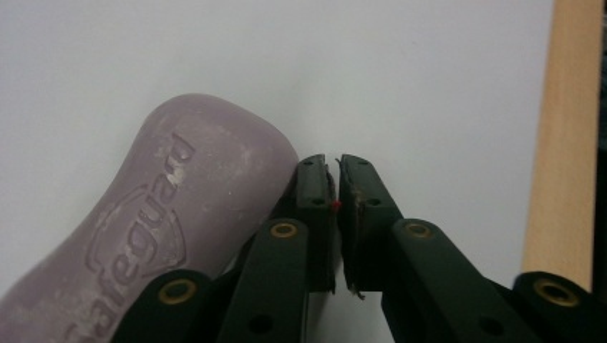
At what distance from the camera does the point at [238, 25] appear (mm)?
~141 mm
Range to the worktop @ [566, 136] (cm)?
~15.0 cm
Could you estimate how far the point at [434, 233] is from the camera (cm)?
~7.0 cm
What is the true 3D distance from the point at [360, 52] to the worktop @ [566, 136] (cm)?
~11.0 cm
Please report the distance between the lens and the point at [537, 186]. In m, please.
~0.140 m
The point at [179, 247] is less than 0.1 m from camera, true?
Yes
